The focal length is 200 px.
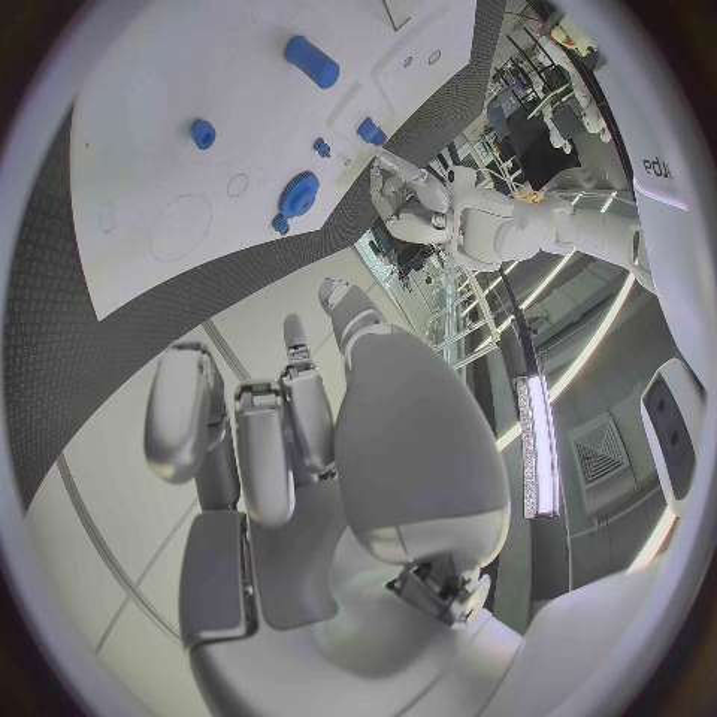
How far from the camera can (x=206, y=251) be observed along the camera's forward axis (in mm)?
185

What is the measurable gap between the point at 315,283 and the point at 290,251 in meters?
0.962

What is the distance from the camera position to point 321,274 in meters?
1.328

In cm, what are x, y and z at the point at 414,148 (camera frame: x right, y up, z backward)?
(14.9, 39.7, -36.5)

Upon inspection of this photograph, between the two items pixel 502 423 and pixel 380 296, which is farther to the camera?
pixel 502 423

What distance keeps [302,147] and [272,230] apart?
0.404ft

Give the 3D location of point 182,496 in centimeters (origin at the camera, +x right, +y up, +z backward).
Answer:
(-83.7, -54.9, -71.2)

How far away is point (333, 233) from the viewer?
0.517 metres

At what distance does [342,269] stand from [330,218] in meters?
0.999

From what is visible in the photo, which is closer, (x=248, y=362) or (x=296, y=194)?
(x=296, y=194)

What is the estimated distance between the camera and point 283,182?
20.0cm

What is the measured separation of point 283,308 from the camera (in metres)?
1.193

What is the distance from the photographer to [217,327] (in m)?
0.916

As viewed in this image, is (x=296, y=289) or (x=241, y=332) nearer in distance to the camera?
(x=241, y=332)

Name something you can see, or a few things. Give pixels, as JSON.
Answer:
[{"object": "board", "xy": [179, 135]}]

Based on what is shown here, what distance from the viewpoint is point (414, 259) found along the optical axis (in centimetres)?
204.7

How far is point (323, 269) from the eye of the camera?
1.333m

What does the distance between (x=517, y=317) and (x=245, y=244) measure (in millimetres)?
847
